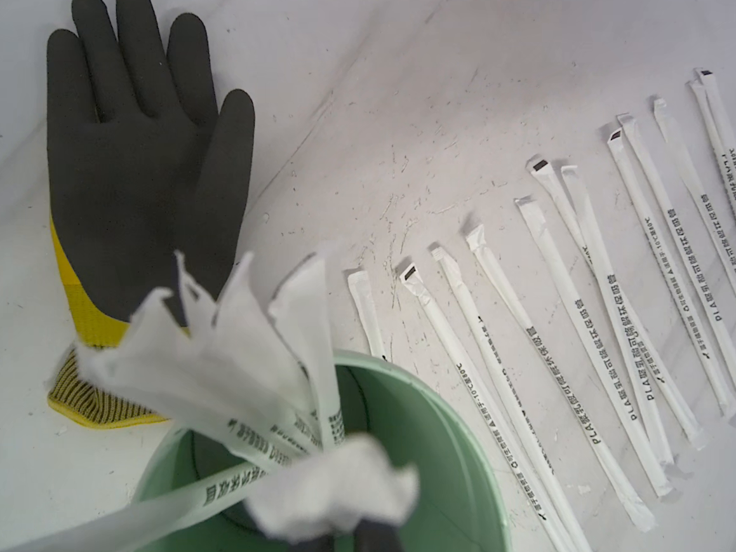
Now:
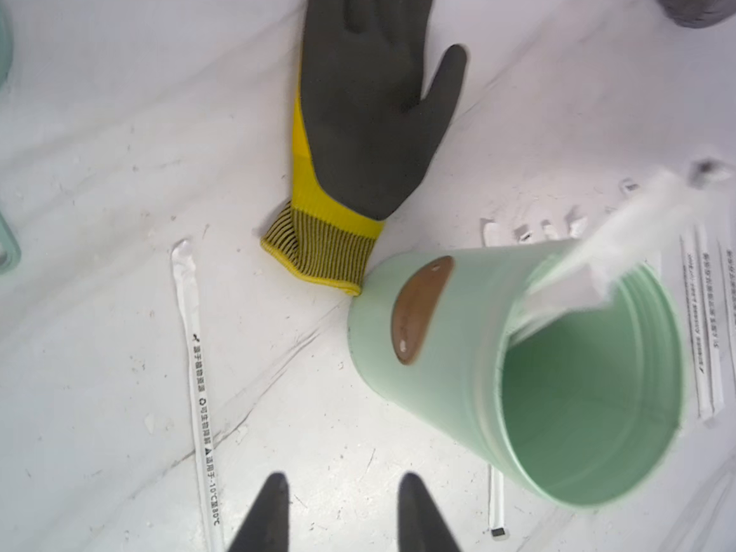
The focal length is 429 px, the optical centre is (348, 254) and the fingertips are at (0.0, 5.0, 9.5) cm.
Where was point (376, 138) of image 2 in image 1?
[171, 227]
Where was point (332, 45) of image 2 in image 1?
[79, 147]
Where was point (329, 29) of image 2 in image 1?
[71, 130]
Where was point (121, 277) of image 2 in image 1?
out of view
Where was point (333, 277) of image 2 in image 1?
[141, 413]
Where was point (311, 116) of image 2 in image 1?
[69, 238]
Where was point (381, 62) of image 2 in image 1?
[152, 141]
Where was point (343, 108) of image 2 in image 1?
[115, 211]
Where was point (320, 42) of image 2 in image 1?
[64, 148]
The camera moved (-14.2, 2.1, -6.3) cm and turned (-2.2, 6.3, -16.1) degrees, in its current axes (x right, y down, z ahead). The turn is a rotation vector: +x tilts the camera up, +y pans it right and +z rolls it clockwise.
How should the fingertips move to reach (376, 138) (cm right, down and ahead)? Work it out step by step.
Same point in image 1: (171, 227)
Lens distortion: small
Without the rotation = (171, 227) rotated by (2.2, -6.3, 16.1) degrees = (130, 151)
Shift in x = 130 - 376 = -246 px
Pixels from centre = 130 - 348 = -218 px
Depth = (focal length * move right - pixels from centre * move ahead) / shift = (429 * (-14.2) - (-218) * (-6.3)) / (-246) = (-6091.8 - 1373.4) / (-246) = -7465.2 / (-246) = 30.3 cm
Right of the camera ≈ 1.9 cm
Down from the camera ≈ -7.7 cm
Offset = (right, down, depth) - fingertips = (1.9, -7.7, 30.3) - (0.0, 5.0, 9.5) = (1.9, -12.7, 20.8) cm
Between the fingers? no
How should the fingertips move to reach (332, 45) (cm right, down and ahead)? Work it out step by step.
Same point in image 1: (79, 147)
Lens distortion: small
Without the rotation = (79, 147) rotated by (2.2, -6.3, 16.1) degrees = (52, 36)
Shift in x = 52 - 332 = -280 px
Pixels from centre = 52 - 348 = -296 px
Depth = (focal length * move right - pixels from centre * move ahead) / shift = (429 * (-14.2) - (-296) * (-6.3)) / (-280) = (-6091.8 - 1864.8) / (-280) = -7956.6 / (-280) = 28.4 cm
Right of the camera ≈ -1.1 cm
Down from the camera ≈ -13.0 cm
Offset = (right, down, depth) - fingertips = (-1.1, -13.0, 28.4) - (0.0, 5.0, 9.5) = (-1.1, -18.0, 18.9) cm
Between the fingers? no
